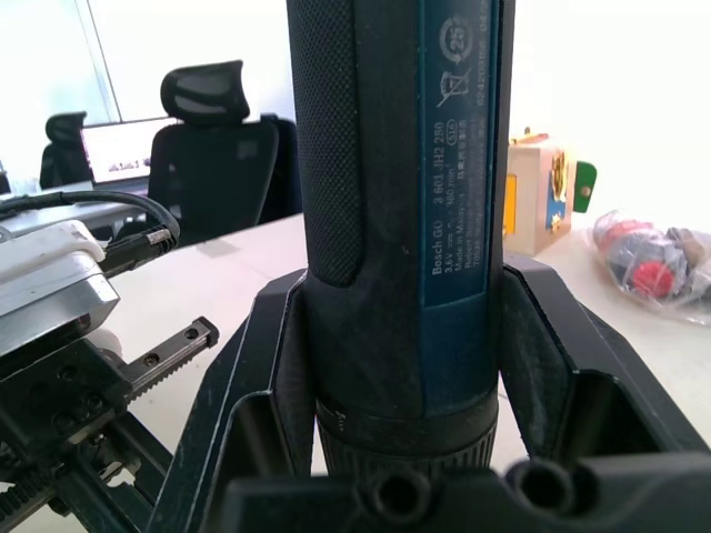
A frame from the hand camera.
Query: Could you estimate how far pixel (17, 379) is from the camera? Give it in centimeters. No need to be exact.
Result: 13 centimeters
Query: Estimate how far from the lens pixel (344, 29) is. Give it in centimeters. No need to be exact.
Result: 6 centimeters
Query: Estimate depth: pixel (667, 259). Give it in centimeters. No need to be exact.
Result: 39 centimeters
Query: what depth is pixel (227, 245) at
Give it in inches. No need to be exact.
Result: 27 inches
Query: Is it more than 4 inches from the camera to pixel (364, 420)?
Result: nope
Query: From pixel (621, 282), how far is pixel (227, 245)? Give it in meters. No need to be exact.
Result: 0.53 meters
